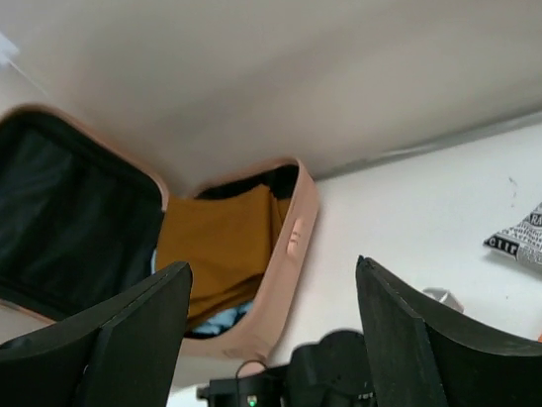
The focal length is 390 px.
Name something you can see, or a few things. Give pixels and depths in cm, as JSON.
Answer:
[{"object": "luggage", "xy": [300, 225], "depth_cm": 67.7}]

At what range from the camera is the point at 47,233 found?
804 mm

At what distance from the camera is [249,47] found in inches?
28.63

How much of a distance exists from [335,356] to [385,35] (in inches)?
21.91

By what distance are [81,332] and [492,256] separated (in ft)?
1.857

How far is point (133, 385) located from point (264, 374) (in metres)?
0.271

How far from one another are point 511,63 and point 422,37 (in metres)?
0.153

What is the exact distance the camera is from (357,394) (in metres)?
0.257

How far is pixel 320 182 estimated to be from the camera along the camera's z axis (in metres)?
0.876

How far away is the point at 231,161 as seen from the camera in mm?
972

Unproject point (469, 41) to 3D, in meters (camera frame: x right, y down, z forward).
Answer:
(0.318, -0.260, 0.618)

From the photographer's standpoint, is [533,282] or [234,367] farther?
[234,367]

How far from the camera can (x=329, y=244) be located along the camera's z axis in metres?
0.729

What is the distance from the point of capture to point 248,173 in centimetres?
88.6

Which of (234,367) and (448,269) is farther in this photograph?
(234,367)

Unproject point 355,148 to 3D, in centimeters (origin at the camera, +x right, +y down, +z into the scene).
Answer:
(18.3, -11.9, 84.2)

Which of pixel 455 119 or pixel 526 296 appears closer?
pixel 526 296

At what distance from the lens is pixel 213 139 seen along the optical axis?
92.9 centimetres
